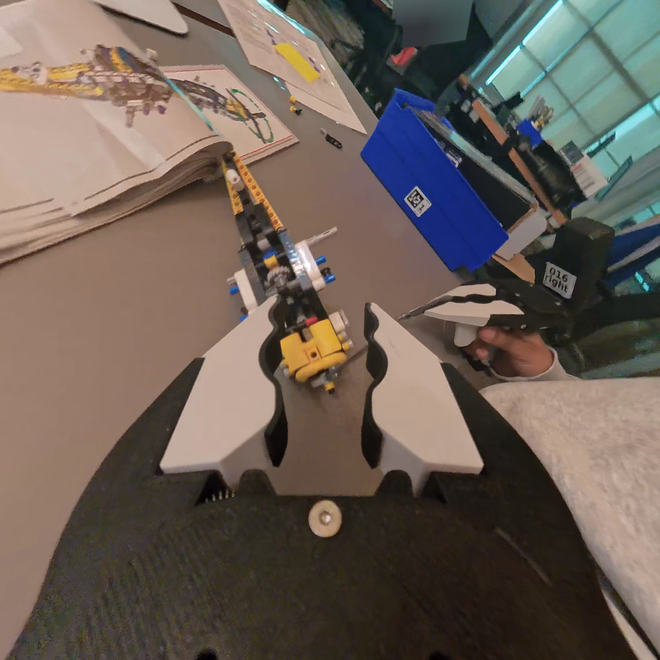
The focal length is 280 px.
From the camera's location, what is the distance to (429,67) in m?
1.96

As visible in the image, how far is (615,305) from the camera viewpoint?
1.50 meters

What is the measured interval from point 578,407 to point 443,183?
1.155ft

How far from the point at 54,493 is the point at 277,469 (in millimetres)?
108

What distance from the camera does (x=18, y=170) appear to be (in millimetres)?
166

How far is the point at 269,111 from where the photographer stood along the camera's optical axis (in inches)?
14.70

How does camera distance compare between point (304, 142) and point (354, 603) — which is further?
point (304, 142)

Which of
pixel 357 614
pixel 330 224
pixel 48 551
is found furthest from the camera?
pixel 330 224

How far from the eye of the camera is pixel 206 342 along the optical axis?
7.58 inches

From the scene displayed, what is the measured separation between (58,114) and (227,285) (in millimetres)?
148

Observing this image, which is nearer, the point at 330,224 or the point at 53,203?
the point at 53,203

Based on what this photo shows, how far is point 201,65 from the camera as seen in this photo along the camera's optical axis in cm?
32.9

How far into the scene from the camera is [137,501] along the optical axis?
0.184ft

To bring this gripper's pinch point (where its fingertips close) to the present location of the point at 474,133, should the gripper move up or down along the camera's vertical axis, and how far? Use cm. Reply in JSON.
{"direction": "up", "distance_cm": 118.7}

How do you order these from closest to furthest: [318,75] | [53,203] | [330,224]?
[53,203], [330,224], [318,75]

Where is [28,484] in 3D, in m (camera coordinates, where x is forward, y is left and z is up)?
(0.121, 0.131, -0.068)

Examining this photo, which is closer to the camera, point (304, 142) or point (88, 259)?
point (88, 259)

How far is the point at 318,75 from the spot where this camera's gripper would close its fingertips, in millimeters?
619

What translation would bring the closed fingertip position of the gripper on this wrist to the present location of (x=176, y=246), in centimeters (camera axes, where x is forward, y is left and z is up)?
(5.8, 11.7, 4.9)

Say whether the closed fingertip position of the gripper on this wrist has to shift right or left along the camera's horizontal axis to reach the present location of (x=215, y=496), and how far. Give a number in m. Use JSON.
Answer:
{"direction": "left", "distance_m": 0.025}

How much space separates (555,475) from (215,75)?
527 mm

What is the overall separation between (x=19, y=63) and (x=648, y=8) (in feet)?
24.52

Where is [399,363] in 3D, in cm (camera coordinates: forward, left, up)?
(9.3, -2.3, -1.1)

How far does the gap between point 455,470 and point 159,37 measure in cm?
48.8

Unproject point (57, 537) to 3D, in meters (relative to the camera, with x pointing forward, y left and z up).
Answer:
(0.119, 0.117, -0.089)

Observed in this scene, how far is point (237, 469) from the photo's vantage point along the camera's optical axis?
64 mm

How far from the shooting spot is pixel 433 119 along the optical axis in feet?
1.61
